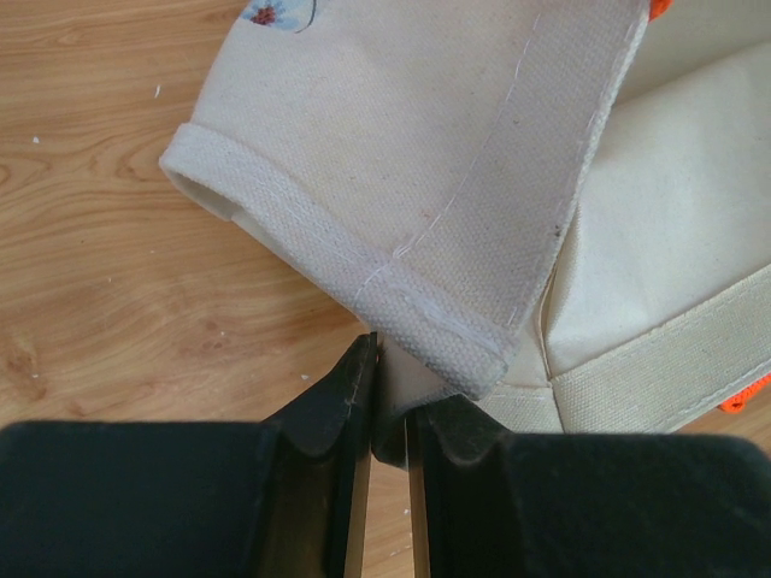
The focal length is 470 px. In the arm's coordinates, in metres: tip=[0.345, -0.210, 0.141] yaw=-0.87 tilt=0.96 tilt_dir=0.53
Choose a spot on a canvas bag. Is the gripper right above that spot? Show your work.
Canvas bag: at (402, 145)
Going straight down, the gripper lands at: (390, 351)
Gap right in the picture ≈ -0.011 m (measured in the arm's xy plane; from this camera angle, the point appears right of the landing spot)
Gap up in the picture ≈ 0.046 m
Picture right, in the arm's axes = (cos(yaw), sin(yaw)) = (cos(-0.87), sin(-0.87)) = (0.645, -0.764)
Picture up, in the arm's axes = (-sin(yaw), cos(yaw)) = (0.764, 0.645)
Move = gap right × picture right + gap up × picture up = -0.011 × (0.645, -0.764) + 0.046 × (0.764, 0.645) = (0.028, 0.038) m
Goal = tip + move = (0.345, -0.210) + (0.028, 0.038) = (0.373, -0.172) m
Distance to move = √(0.028² + 0.038²) = 0.047 m
Lined up (within 0.02 m)? 0.047 ≥ 0.02, so no
